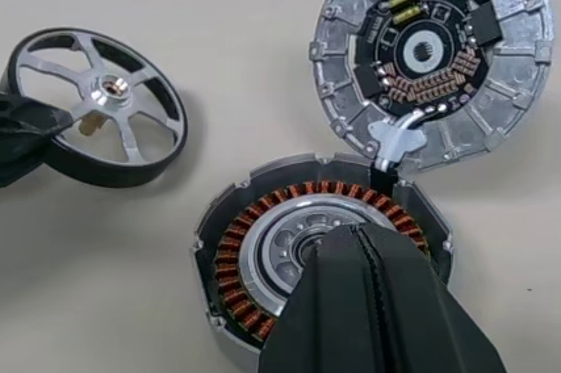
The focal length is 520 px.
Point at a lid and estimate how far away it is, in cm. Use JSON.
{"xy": [430, 49], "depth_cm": 19.5}
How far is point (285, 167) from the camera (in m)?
0.21
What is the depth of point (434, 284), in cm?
7.4
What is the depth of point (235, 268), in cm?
18.6
